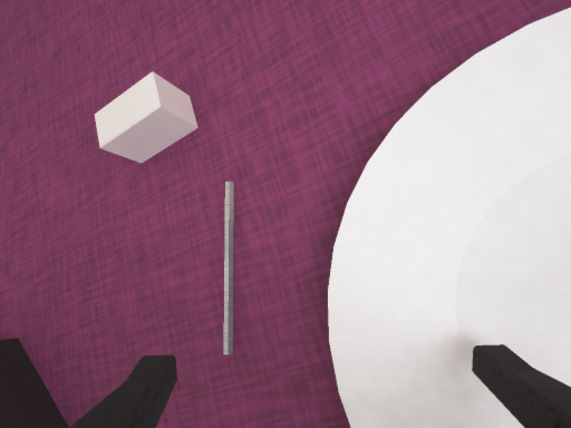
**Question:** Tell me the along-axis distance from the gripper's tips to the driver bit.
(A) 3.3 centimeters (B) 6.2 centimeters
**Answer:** (B)

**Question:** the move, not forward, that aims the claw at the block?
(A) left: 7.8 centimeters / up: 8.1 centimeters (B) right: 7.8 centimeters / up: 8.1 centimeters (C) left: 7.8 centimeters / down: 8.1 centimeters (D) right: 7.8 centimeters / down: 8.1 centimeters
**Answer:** (A)

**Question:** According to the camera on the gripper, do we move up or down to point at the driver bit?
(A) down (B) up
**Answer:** (B)

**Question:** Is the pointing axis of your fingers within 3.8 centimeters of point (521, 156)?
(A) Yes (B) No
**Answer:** (B)

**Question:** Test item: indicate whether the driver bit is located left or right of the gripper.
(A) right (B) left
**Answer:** (B)

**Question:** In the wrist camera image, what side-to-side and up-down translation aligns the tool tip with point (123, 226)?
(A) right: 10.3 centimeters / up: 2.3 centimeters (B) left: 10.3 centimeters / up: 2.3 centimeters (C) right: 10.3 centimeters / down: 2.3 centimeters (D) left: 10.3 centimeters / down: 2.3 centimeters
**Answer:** (B)

